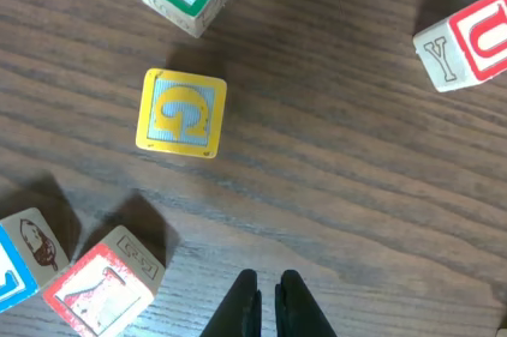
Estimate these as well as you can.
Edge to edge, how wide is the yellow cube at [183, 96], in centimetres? roughly 2.9 centimetres
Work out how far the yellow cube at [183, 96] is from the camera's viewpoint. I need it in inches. Its depth is about 5.7 inches.
